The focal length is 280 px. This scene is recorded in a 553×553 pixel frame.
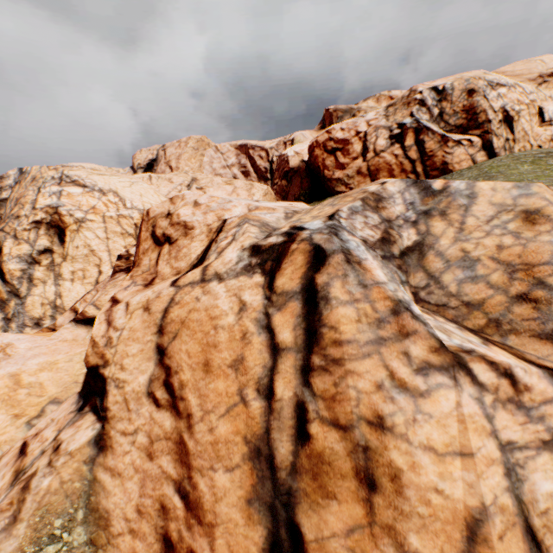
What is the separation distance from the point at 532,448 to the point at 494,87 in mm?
52212

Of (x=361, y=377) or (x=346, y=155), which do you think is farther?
(x=346, y=155)

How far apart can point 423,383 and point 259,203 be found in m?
6.63

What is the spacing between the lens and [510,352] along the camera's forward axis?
416 centimetres

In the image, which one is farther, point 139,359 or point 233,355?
point 139,359

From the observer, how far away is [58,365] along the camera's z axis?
8.84 metres

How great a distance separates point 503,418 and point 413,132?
4490 centimetres

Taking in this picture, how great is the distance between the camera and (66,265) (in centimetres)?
1861

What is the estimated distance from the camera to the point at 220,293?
5.95 metres

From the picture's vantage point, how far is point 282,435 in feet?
14.6

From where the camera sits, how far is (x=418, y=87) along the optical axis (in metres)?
41.7

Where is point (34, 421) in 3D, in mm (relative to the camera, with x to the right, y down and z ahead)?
(-6852, 4091, 7816)

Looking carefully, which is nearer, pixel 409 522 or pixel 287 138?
pixel 409 522

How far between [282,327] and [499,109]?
50636 mm

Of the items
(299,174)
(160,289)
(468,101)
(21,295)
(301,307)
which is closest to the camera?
(301,307)

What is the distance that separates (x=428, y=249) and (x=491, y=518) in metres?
4.30

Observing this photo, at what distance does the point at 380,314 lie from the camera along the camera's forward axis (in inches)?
173

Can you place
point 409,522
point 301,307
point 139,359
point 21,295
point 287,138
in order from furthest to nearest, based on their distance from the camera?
1. point 287,138
2. point 21,295
3. point 139,359
4. point 301,307
5. point 409,522

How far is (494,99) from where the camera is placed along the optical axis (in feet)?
124

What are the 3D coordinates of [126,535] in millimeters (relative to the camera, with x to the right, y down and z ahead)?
(-2891, 4990, 5332)

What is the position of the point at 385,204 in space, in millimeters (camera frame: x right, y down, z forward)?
(2529, -1670, 6398)

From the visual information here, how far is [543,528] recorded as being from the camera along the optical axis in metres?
3.46

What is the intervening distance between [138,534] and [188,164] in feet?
260
